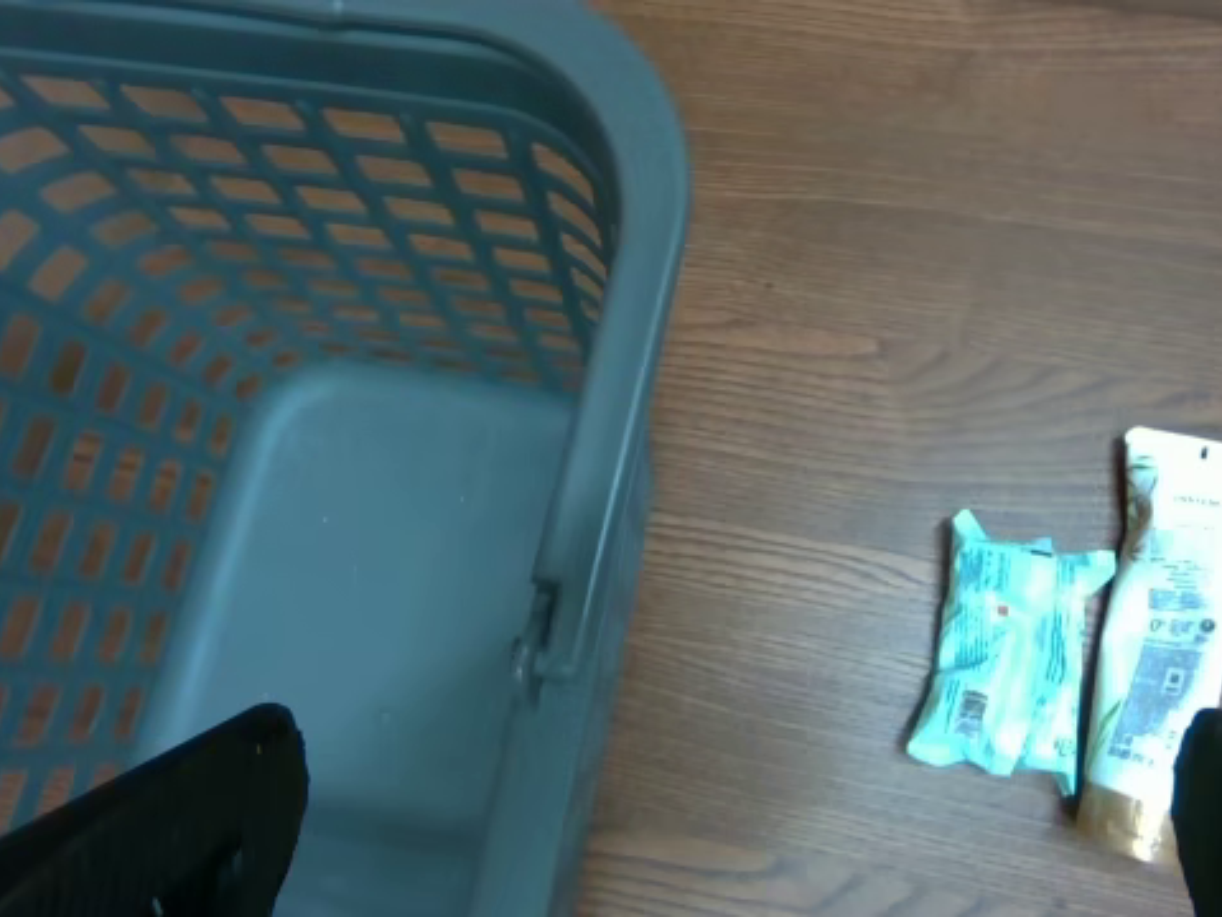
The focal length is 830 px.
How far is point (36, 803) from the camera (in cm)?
35.7
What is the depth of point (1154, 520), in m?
0.41
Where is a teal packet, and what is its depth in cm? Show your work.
Location: (1006, 686)
Opposite edges: (990, 769), (1036, 542)
Size in pixels = sqrt((1036 - 990)**2 + (769 - 542)**2) = 232 px
Physical size ~ 11.3 cm
Distance from the camera = focal length * physical size / size in pixels = 830 * 11.3 / 232 = 40.4 cm
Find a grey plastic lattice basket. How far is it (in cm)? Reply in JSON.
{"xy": [299, 220], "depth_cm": 32.0}
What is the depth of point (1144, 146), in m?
0.51
